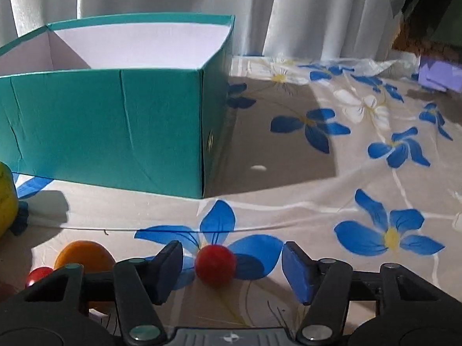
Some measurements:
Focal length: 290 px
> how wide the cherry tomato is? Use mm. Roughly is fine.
Approx. 27mm.
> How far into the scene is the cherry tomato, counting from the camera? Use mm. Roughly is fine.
Approx. 175mm.
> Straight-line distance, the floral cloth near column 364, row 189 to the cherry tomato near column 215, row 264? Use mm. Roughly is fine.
Approx. 169mm.
